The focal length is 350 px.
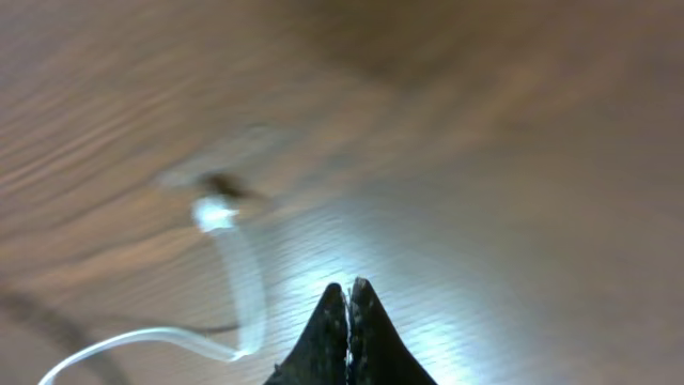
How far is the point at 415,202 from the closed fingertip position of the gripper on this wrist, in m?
0.109

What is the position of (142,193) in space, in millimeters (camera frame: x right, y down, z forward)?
(-118, 1, 207)

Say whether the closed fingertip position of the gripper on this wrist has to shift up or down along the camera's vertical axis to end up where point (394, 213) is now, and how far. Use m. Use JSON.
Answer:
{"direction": "up", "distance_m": 0.022}

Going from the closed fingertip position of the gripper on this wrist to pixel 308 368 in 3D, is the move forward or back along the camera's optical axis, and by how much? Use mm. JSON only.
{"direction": "back", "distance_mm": 39}

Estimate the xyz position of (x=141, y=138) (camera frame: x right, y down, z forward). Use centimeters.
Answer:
(-11.4, -3.0, 19.9)

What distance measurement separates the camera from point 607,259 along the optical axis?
0.616ft

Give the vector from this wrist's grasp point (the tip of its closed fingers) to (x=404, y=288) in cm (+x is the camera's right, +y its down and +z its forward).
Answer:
(3.9, 2.2, 10.9)

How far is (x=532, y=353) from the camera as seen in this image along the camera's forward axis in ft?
0.673

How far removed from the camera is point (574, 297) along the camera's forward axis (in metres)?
0.195

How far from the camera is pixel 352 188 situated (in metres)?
0.193

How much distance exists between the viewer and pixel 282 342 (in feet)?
0.726

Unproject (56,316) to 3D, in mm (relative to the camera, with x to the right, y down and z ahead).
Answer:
(-194, 86, 235)

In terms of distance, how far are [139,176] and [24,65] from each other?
0.290 ft

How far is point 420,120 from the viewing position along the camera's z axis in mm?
181

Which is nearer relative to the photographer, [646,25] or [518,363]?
[646,25]

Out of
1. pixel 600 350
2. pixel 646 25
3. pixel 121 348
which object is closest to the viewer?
pixel 646 25

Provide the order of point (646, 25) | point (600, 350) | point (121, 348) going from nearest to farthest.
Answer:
point (646, 25)
point (600, 350)
point (121, 348)

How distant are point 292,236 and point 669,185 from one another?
20.1 cm

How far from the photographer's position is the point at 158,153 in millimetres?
200

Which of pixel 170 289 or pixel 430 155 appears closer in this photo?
pixel 430 155

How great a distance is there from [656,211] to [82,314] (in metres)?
0.352

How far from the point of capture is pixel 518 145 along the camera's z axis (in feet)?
0.587

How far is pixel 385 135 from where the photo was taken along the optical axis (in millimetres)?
185

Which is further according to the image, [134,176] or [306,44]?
[134,176]

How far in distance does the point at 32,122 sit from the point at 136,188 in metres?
0.072

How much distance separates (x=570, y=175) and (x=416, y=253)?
0.090m

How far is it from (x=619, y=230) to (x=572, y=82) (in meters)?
0.083
